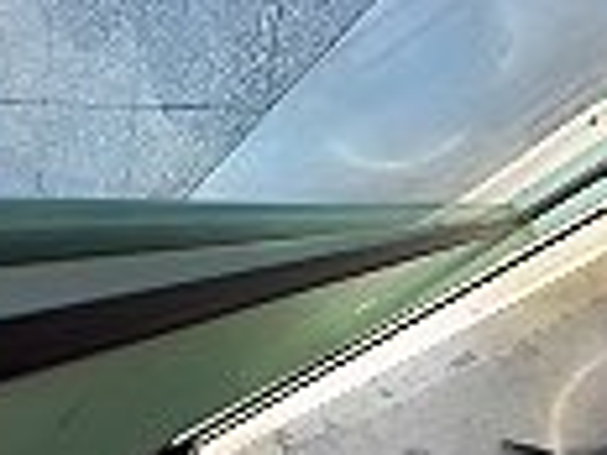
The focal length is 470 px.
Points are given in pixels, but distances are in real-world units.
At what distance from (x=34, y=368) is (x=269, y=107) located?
97.4cm

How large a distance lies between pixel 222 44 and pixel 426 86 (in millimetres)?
447

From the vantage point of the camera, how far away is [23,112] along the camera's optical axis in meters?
1.291

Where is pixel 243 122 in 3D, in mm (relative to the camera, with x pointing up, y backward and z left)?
(242, -1092, 140)

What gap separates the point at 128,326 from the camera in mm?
164

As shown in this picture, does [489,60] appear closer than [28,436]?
No

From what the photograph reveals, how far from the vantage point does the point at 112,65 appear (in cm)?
114.8

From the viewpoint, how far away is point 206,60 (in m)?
1.059

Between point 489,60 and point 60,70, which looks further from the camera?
point 60,70

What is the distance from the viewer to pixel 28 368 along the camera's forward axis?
134 millimetres

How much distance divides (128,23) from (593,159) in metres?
0.995

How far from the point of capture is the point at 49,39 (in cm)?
119.2

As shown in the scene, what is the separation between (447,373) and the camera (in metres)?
0.998

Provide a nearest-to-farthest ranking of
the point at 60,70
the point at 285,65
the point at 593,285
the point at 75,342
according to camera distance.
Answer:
the point at 75,342 → the point at 593,285 → the point at 285,65 → the point at 60,70

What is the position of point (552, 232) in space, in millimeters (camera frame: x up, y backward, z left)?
(-9, -782, -399)

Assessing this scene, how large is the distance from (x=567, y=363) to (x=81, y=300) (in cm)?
93.4

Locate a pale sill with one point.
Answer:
(368, 363)

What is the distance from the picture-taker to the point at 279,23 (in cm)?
98.3
